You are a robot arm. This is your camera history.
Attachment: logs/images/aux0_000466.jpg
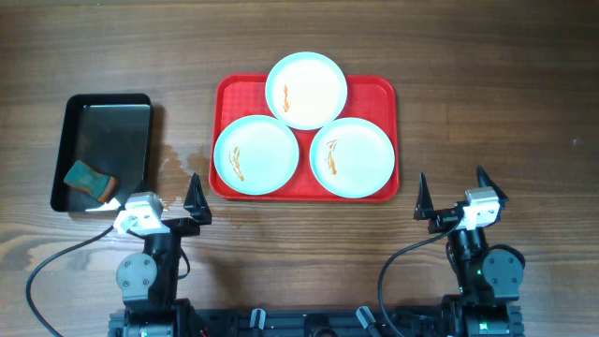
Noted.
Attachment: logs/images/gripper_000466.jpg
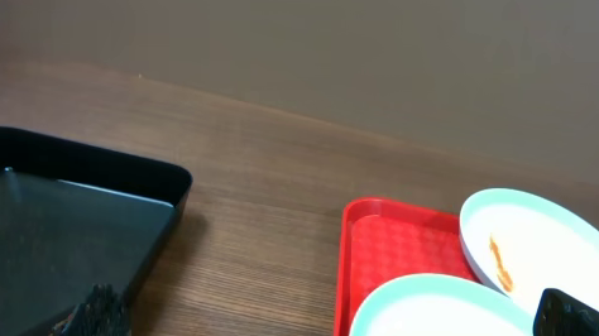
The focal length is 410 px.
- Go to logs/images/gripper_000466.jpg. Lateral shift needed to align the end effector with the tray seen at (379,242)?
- right 4.6 cm
